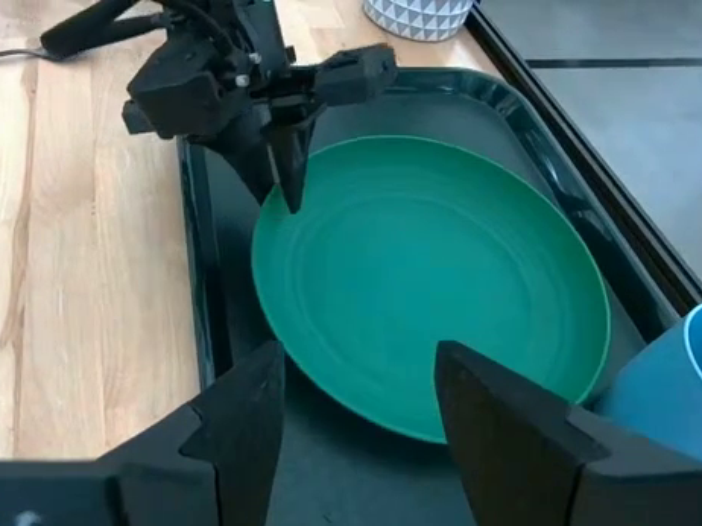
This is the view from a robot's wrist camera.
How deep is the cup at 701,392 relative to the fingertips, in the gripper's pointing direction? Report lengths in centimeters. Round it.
12 centimeters.
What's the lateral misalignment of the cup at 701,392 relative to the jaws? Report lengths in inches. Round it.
Right by 7 inches.
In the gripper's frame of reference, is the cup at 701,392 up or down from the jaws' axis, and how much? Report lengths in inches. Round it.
Down by 3 inches.
